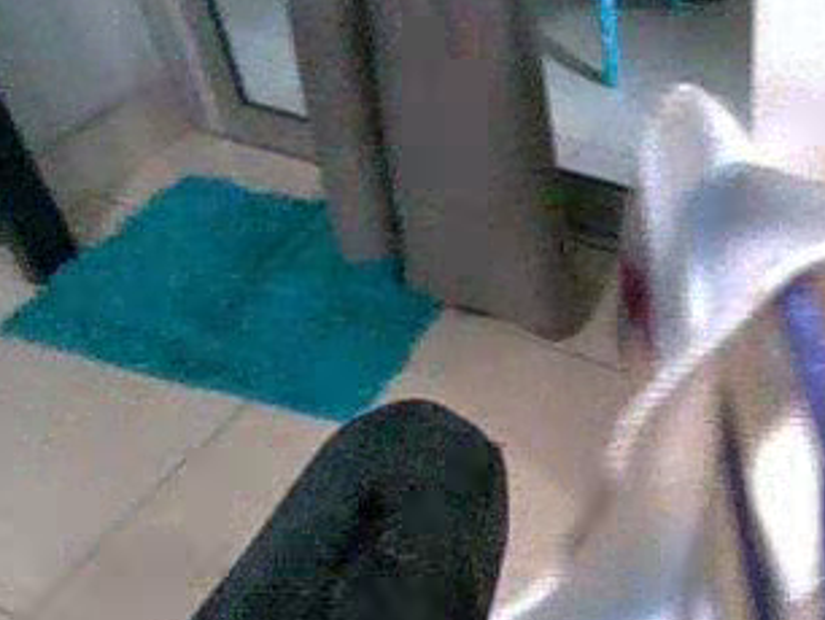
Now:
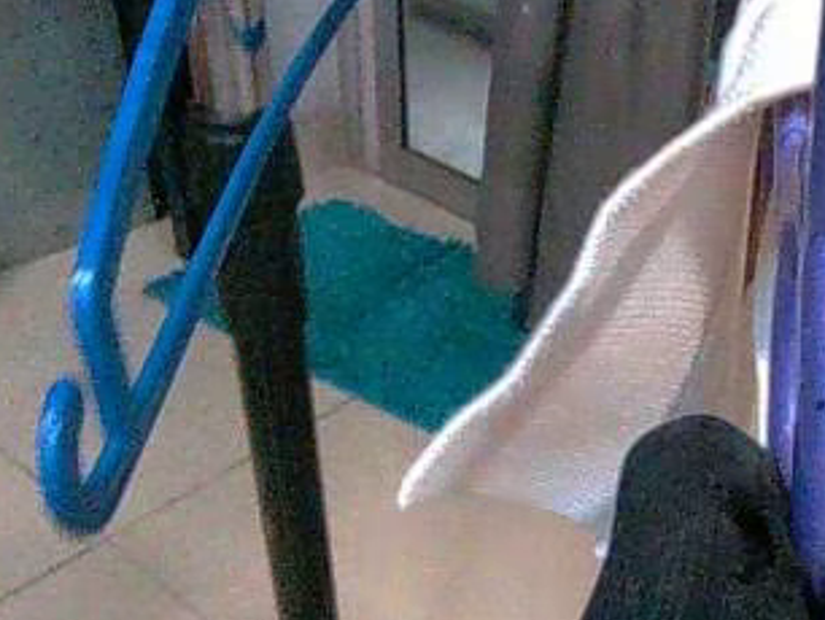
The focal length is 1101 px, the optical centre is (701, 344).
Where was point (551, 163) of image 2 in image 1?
[385, 111]
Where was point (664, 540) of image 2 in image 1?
on the gripper
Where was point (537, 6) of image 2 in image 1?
out of view
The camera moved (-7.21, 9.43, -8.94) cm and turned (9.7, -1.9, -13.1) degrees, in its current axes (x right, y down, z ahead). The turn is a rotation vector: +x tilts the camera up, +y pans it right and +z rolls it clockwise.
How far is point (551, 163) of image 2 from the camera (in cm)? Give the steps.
In image 1: (385, 111)
Lens distortion: small
With the camera's turn undone = (385, 111) rotated by (-9.7, 1.9, 13.1) degrees = (469, 242)
Shift in x = 469 - 551 = -82 px
Pixels from centre = 469 - 701 = -232 px
Depth = (focal length · move right - pixels from centre · move ahead) / shift = (1101 · (-7.21) - (-232) · (-8.94)) / (-82) = (-7938.21 - 2074.08) / (-82) = -10012.29 / (-82) = 122.1 cm
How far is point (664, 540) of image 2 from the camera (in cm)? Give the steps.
In image 1: it moves with the camera, so can't triangulate
Depth by eye ≈ 7.5 cm
